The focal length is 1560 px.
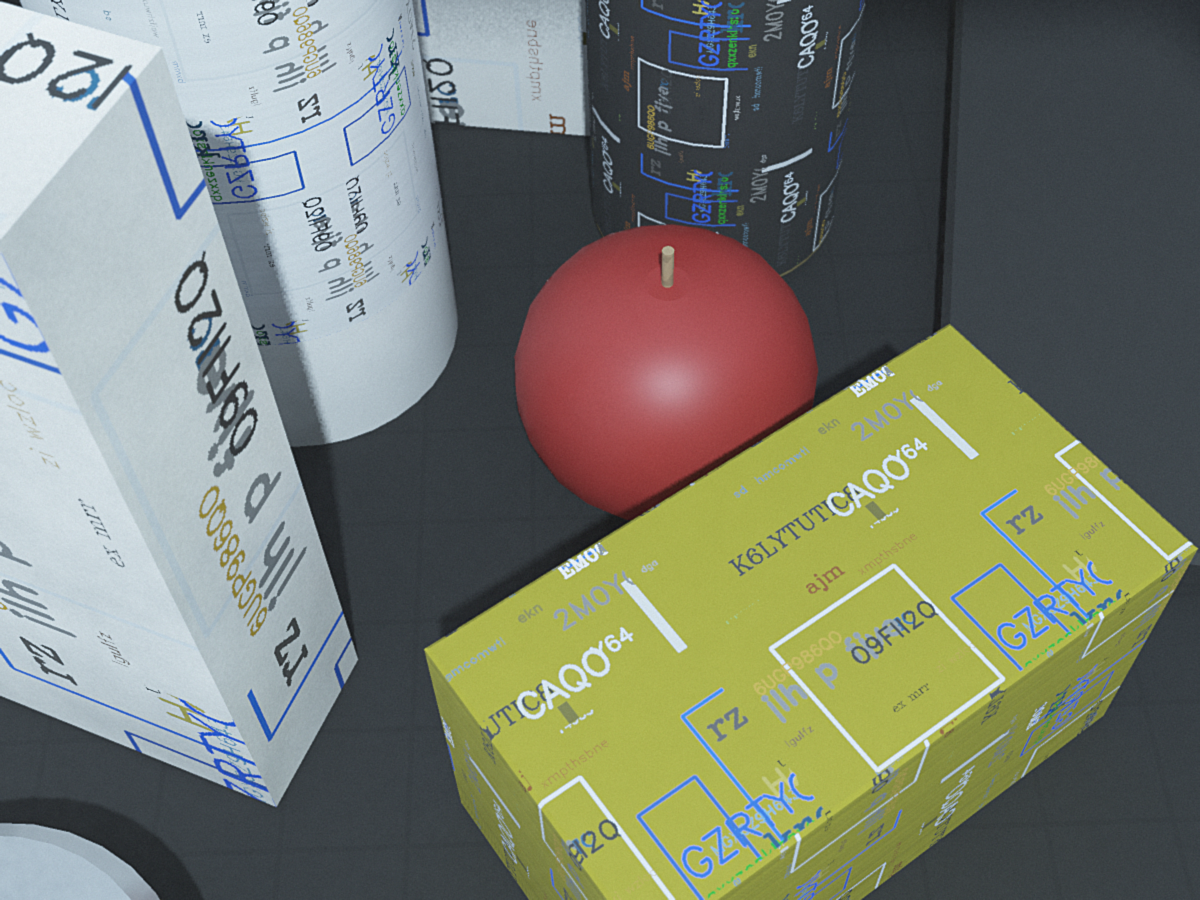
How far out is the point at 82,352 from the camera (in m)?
0.21

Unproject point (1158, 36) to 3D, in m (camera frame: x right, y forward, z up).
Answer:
(0.161, 0.448, 0.119)

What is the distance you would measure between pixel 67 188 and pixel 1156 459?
261 millimetres

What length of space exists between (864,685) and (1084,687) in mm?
64

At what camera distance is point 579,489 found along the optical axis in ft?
1.13

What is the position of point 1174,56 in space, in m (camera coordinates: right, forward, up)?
(0.163, 0.443, 0.112)

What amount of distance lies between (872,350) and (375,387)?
0.13 m

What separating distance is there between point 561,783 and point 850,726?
5.0 centimetres

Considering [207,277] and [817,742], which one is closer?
[207,277]

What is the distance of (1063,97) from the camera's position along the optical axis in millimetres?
434

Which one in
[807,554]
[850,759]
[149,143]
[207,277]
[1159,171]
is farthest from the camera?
[1159,171]

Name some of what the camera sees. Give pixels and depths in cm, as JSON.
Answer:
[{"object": "box", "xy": [809, 649], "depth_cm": 27.1}]

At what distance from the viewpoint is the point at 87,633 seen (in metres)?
0.29

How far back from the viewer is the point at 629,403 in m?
0.32

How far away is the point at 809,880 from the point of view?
277 mm

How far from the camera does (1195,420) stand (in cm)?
37.0

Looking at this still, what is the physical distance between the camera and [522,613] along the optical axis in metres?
0.28

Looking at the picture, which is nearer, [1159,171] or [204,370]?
[204,370]
